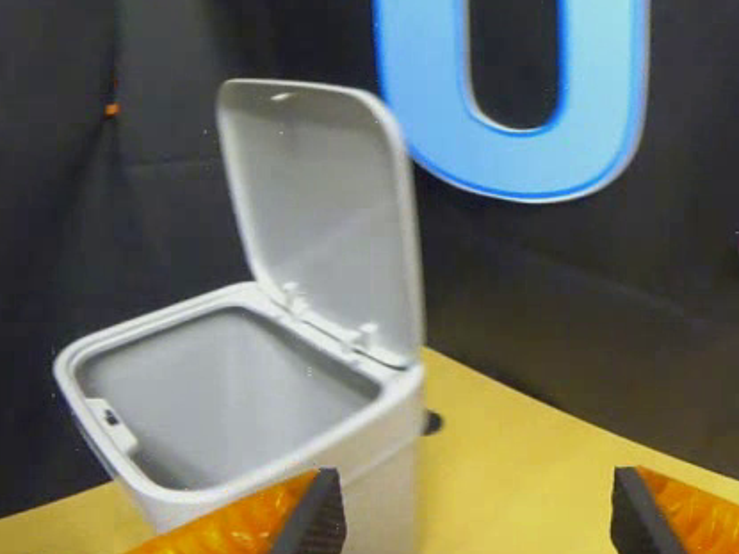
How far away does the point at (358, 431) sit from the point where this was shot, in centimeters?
31.4

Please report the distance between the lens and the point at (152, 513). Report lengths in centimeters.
26.8

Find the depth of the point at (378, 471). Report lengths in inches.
13.3

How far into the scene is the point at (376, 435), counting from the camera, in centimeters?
32.5

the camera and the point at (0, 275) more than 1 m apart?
No.

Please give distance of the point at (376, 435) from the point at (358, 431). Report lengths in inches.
0.6

